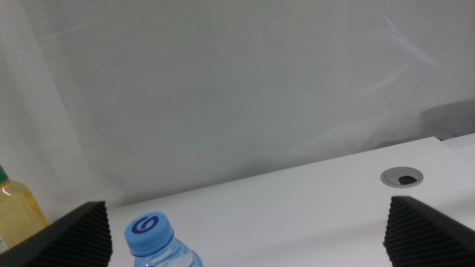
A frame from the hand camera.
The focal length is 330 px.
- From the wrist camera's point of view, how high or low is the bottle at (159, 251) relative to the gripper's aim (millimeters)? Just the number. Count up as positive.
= -79
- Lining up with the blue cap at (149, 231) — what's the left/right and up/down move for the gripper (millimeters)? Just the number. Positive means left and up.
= [65, -67]
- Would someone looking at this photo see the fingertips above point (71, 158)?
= no
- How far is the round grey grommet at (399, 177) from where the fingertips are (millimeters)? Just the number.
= 431
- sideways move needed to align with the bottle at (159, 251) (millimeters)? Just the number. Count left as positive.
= 58
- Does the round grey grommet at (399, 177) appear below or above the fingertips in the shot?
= above
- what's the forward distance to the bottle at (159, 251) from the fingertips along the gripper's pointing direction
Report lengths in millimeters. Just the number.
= 83
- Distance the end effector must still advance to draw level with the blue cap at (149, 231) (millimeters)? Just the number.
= 88
